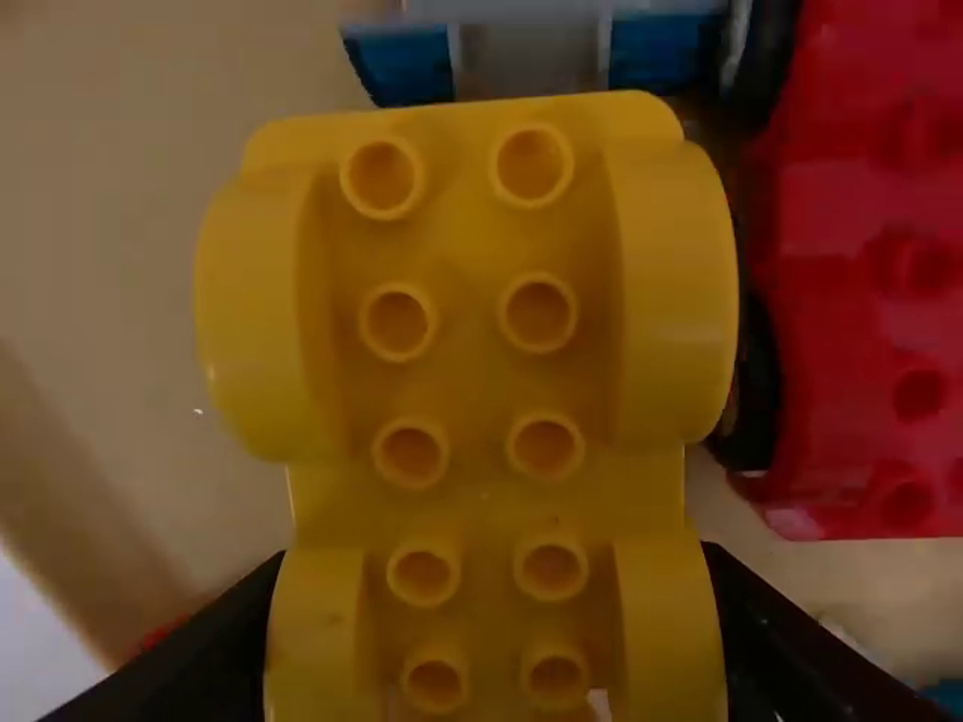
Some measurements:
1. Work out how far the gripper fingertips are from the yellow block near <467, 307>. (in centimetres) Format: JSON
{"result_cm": 5.0}
